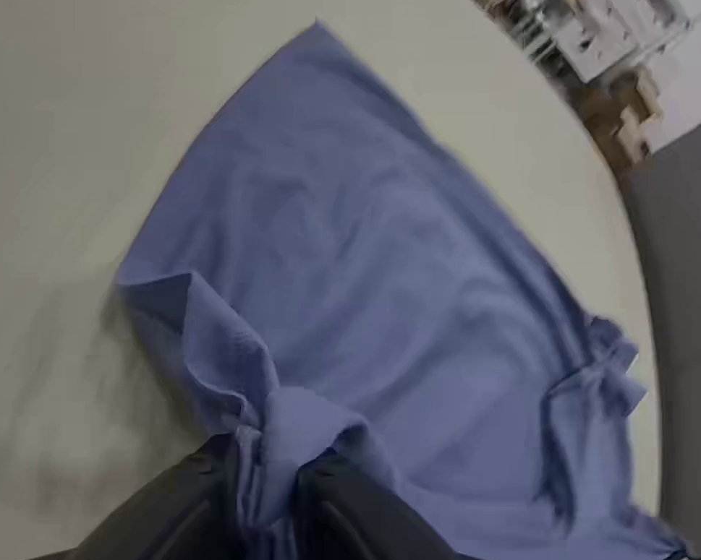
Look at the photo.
How far off is the surface at (573, 191) from whoever took this picture? A rough figure will do. Don't use digits.
=> seven hundred fifty-eight millimetres
How far off is the surface at (317, 227) from whoever took this picture? A rough figure will do. Don't use digits.
=> two hundred fifteen millimetres
How far off is the surface at (413, 78) from whoever took this picture? A rough figure will do. Don't use digits.
=> four hundred sixty-nine millimetres
How far off is the surface at (27, 121) from whoever took this picture? A rough figure will do. Don't use digits.
=> one hundred seventy-one millimetres
